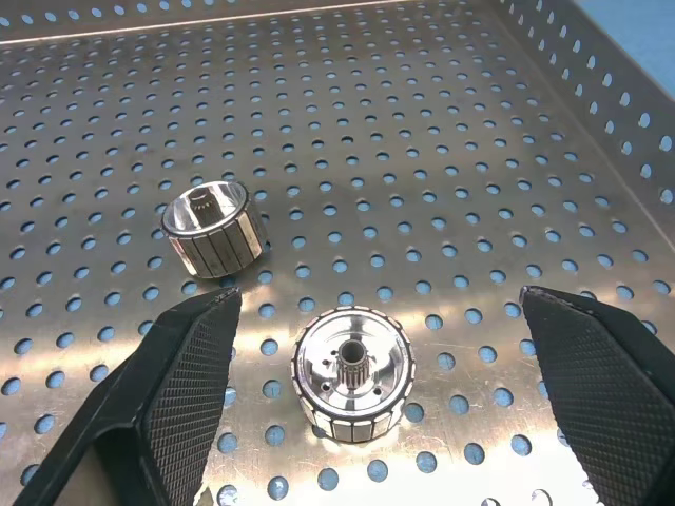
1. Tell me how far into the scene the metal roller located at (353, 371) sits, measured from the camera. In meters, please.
It's 0.169 m away.
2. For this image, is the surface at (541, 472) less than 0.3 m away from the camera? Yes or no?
Yes
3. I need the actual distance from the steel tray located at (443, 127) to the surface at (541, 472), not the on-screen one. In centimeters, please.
The distance is about 20.7 cm.
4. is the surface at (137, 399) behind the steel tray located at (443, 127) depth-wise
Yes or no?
No
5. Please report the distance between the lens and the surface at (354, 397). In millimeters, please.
167 mm, roughly.
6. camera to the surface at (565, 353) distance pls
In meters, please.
Roughly 0.086 m from the viewpoint.
